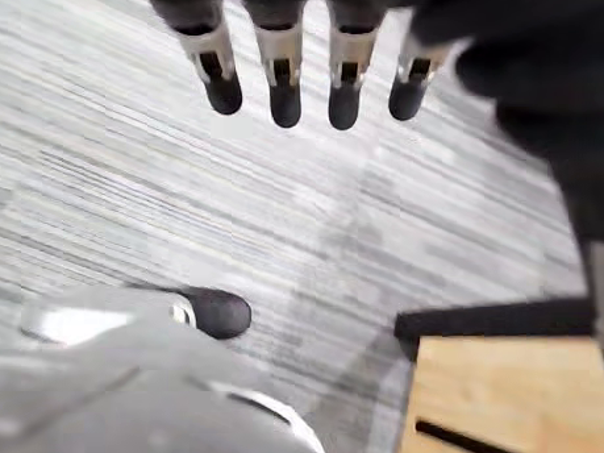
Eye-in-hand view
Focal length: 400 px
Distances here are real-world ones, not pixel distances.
Pixel (548, 33) and pixel (492, 267) are 26.6 in apart.
The scene depth at pixel (492, 267) is 26.1 in.
The real-world distance between pixel (313, 310) and the floor at (51, 150) is approximately 16.4 in.
The real-world distance between pixel (75, 386) and pixel (116, 404) is approximately 0.7 in.
The depth of the floor at (51, 150) is 21.9 in.
